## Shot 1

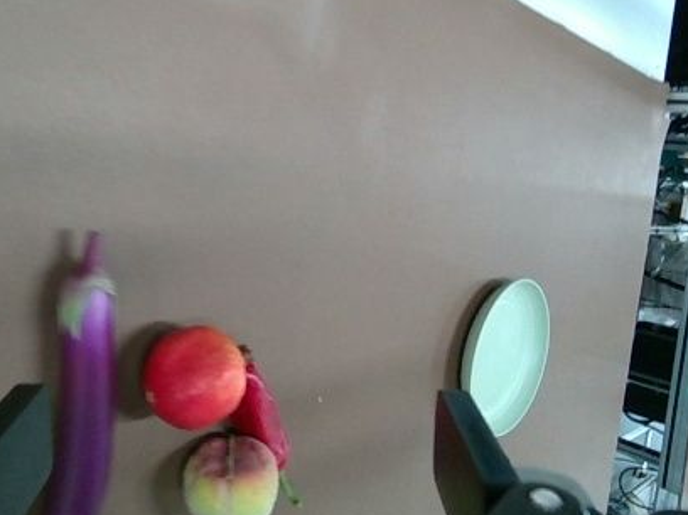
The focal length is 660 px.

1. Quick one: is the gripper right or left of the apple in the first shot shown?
right
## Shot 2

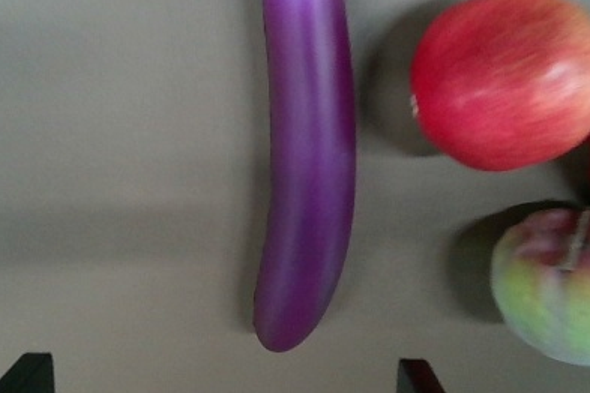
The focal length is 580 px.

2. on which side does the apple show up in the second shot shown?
right
